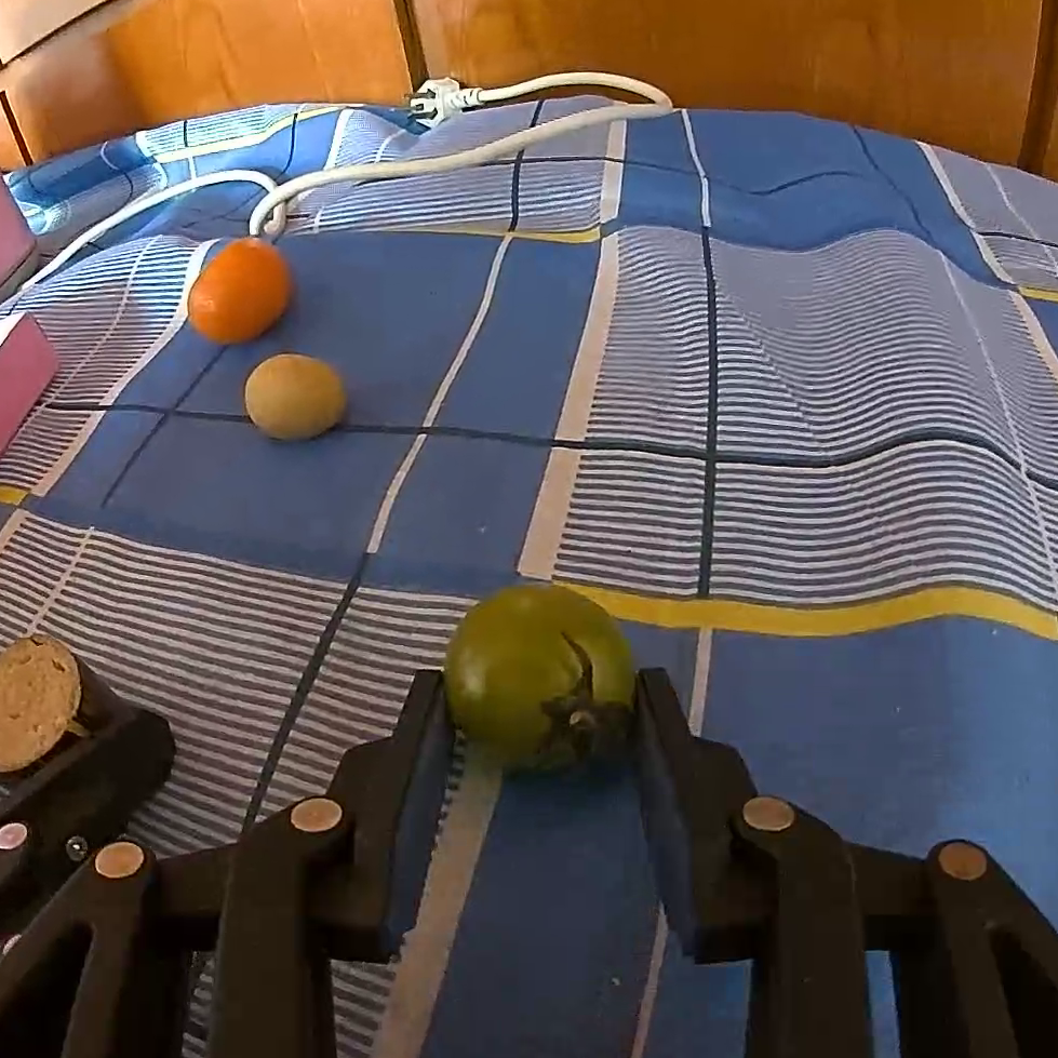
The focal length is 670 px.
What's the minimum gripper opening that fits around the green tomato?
roughly 3.2cm
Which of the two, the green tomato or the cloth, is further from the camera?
the cloth
